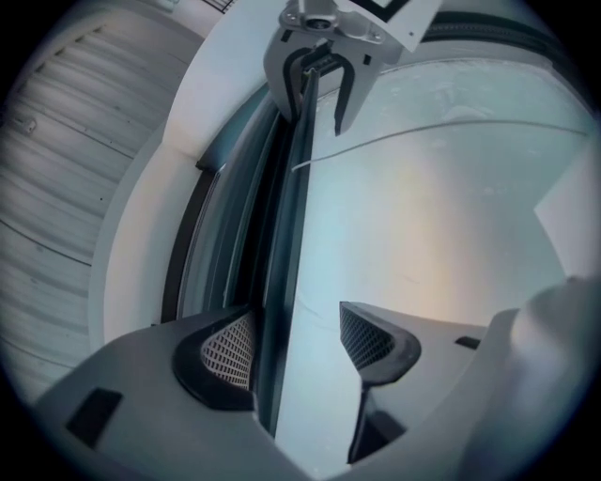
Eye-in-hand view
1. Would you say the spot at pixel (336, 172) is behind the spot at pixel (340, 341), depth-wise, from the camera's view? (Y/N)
Y
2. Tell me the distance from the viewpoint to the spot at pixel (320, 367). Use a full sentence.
Measured from the camera, the spot at pixel (320, 367) is 12.1cm away.
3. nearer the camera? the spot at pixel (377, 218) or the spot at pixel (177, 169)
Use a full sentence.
In this photo, of the spot at pixel (377, 218) and the spot at pixel (177, 169), the one closer to the camera is the spot at pixel (377, 218).
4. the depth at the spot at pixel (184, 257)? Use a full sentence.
From the lens, the spot at pixel (184, 257) is about 58.1cm away.
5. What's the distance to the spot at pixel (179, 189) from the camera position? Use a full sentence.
From the lens, the spot at pixel (179, 189) is about 59.6cm away.
